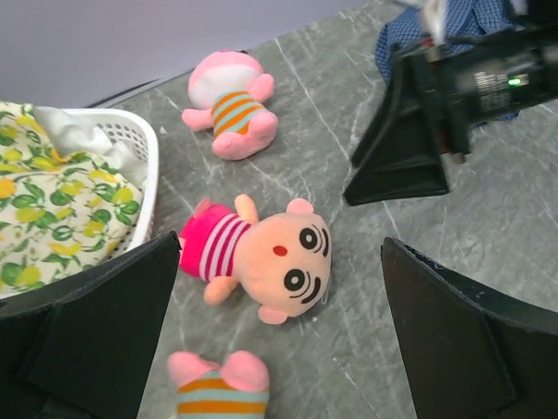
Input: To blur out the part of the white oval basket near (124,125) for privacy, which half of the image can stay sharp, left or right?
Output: Right.
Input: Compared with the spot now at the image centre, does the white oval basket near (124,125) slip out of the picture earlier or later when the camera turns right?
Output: Earlier.
